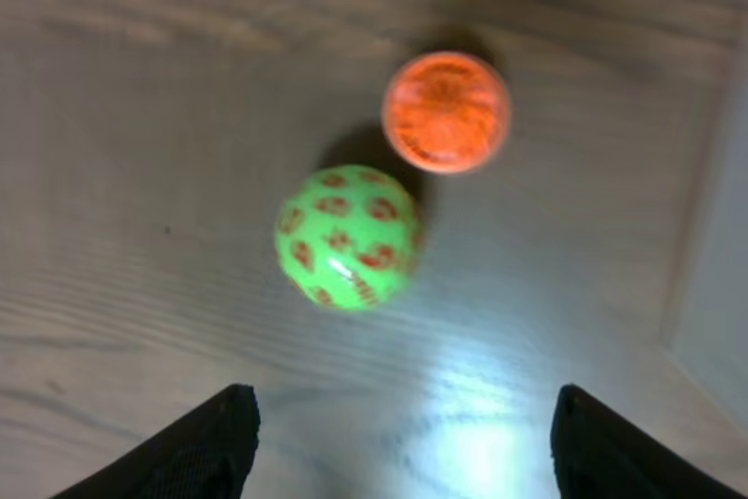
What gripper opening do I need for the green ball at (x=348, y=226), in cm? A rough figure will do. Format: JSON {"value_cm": 6}
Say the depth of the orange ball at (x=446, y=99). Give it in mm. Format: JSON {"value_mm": 195}
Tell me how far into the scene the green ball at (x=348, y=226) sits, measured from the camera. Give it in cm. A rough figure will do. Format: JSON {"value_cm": 17}
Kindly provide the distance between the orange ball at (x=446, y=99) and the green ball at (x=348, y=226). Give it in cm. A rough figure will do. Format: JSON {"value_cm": 7}
